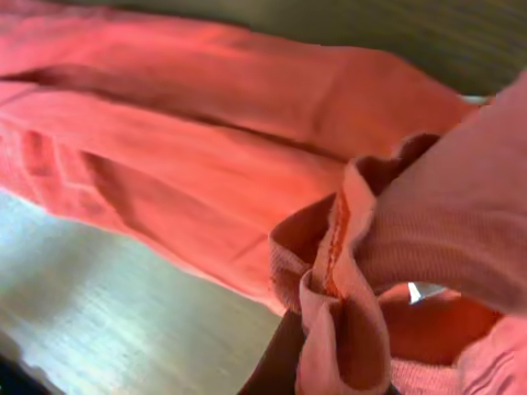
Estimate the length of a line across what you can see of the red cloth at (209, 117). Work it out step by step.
Physical size: about 18.3 cm
Opposite edges: (183, 268), (225, 27)
Size in pixels = sqrt((225 - 183)^2 + (268 - 27)^2) = 245 px
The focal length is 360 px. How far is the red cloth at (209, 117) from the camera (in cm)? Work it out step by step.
Distance = focal length * physical size / size in pixels = 360 * 18.3 / 245 = 26.9 cm
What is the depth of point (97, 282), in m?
0.341
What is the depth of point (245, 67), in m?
0.238
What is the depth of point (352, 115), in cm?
21.8
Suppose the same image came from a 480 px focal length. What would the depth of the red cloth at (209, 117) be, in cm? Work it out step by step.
Distance = focal length * physical size / size in pixels = 480 * 18.3 / 245 = 35.9 cm
